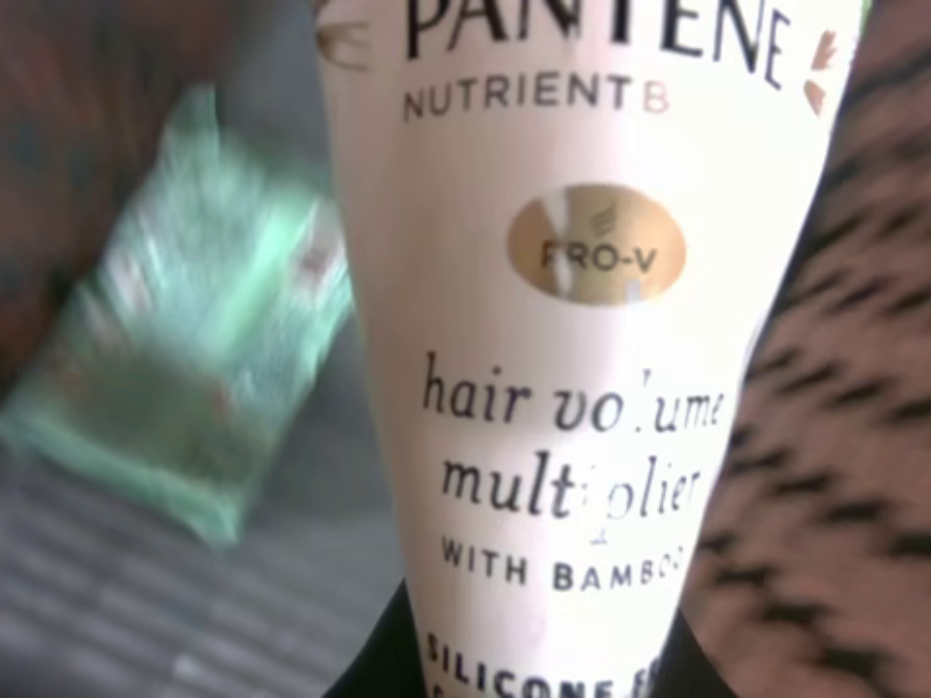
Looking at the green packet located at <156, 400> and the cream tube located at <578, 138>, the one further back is the green packet.
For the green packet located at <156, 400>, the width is 8.0cm.
